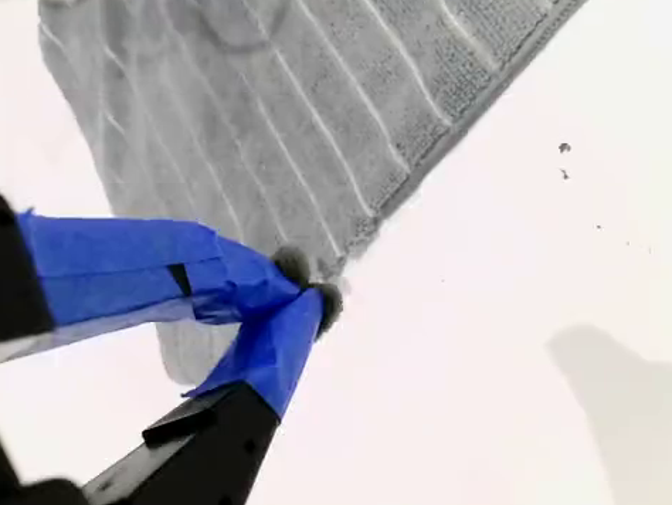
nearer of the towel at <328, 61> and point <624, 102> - Point <624, 102>.
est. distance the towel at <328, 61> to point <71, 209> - 27.9 centimeters.
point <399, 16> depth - 24.4 centimeters.
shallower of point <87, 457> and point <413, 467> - Point <413, 467>.
